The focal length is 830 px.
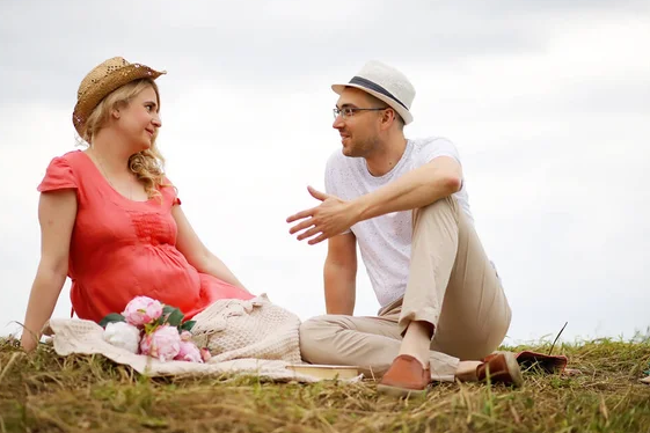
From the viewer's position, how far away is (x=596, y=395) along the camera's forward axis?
16.5 ft

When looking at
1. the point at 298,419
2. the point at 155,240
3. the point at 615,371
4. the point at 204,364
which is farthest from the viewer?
the point at 615,371

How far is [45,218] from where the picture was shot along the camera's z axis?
5.17m

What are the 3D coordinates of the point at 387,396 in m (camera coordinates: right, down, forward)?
(0.33, 0.94, 4.35)

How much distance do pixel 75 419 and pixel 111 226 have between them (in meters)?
1.98

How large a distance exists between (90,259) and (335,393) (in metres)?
1.95

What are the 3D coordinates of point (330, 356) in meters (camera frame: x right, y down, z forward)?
(0.04, 0.87, 5.18)

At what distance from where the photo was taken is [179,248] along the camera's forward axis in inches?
234

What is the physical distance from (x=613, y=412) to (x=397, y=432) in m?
1.41

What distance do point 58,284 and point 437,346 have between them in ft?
7.94

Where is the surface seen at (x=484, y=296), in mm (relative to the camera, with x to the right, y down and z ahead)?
(981, 494, 5101)

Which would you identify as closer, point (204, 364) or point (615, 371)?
point (204, 364)

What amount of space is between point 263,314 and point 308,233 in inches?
37.3

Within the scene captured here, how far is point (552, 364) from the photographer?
5.94 m

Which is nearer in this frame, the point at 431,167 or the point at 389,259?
the point at 431,167

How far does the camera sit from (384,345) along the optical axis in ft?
16.8

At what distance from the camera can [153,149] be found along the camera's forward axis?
576cm

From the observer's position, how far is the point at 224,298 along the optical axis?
5.71m

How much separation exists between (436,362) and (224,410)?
1.81 m

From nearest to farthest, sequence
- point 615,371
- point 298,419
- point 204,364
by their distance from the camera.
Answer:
point 298,419 → point 204,364 → point 615,371

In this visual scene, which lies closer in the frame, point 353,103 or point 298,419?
point 298,419

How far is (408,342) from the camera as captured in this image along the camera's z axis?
447 cm

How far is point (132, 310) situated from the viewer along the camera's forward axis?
15.5 ft
